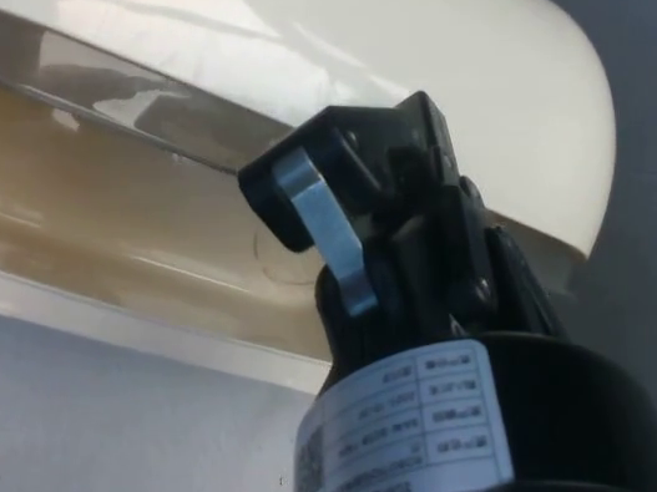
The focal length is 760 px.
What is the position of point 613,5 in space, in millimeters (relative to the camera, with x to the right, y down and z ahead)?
(409, -345, 1103)

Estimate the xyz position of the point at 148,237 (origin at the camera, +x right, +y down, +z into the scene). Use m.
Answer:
(-0.120, -0.006, 0.505)

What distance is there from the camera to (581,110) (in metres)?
0.311

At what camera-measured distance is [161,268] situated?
50.9cm

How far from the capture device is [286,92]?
0.824ft

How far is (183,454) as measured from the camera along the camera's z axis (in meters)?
0.553

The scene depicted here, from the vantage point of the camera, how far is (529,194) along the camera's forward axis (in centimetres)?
29.7

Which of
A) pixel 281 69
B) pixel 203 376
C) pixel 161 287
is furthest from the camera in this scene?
pixel 203 376

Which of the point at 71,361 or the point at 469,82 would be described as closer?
the point at 469,82

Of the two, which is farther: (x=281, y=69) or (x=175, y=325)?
(x=175, y=325)

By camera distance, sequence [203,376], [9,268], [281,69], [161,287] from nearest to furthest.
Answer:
[281,69], [9,268], [161,287], [203,376]

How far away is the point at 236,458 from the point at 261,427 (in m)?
0.029

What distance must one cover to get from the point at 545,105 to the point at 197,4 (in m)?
0.142

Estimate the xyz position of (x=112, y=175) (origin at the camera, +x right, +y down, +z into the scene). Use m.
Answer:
(-0.140, -0.046, 0.489)

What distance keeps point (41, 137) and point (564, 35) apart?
315mm

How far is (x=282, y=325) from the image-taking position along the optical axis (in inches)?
20.61

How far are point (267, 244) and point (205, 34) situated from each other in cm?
30.7

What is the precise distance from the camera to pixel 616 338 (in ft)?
3.450

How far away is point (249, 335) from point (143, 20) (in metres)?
0.234

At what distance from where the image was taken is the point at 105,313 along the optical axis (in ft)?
1.203

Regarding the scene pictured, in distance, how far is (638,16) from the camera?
106.5 cm

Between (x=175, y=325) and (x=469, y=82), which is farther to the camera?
(x=175, y=325)

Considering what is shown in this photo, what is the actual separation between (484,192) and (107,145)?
0.285 meters
